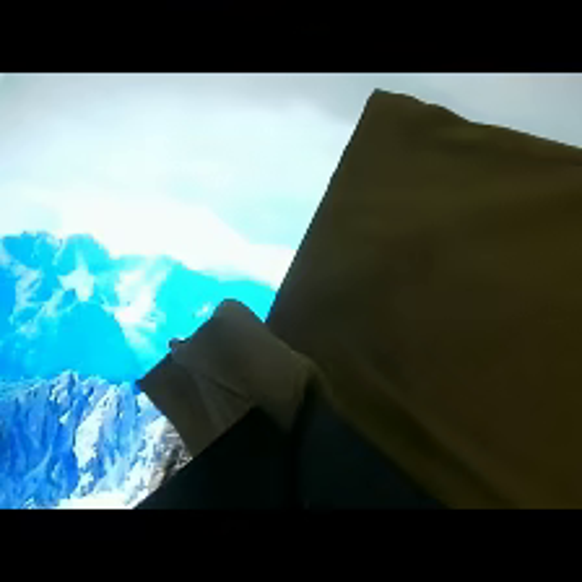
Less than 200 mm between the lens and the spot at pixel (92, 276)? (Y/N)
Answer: N
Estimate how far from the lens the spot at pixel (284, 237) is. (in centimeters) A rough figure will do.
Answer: 44 cm
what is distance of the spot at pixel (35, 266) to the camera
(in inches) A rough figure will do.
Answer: 17 in
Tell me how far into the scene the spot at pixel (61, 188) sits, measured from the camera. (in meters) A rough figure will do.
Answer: 0.46 m
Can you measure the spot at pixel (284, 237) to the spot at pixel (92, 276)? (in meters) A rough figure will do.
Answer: 0.14 m
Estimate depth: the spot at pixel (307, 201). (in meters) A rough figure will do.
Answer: 0.44 m
